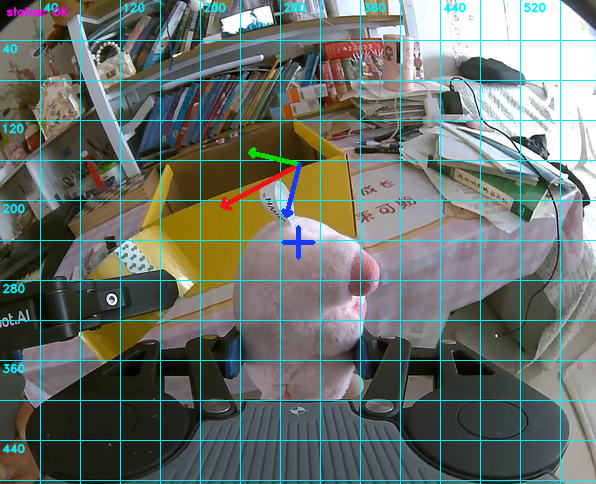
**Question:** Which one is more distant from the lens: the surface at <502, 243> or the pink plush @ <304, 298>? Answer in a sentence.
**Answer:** For the surface at <502, 243> versus the pink plush @ <304, 298>, the deeper object is the surface at <502, 243>.

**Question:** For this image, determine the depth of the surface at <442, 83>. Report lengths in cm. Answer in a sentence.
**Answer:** The camera sees the surface at <442, 83> at a depth of 89.6 centimeters.

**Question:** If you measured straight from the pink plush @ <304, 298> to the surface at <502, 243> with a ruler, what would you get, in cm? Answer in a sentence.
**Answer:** The real-world distance between the pink plush @ <304, 298> and the surface at <502, 243> is approximately 40.4 centimeters.

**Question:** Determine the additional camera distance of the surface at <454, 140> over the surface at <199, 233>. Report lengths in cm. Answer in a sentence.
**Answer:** Measured from the camera, the surface at <454, 140> sits behind the surface at <199, 233> by 14.4 centimeters.

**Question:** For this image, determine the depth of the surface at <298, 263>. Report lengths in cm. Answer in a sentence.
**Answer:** The estimated depth of the surface at <298, 263> from the camera is 10.3 centimeters.

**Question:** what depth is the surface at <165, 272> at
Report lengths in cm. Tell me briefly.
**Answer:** The surface at <165, 272> is at a depth of 12.4 centimeters.

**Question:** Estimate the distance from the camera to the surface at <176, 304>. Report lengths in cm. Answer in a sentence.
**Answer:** From the viewpoint of this photo, the surface at <176, 304> is 34.5 centimeters away.

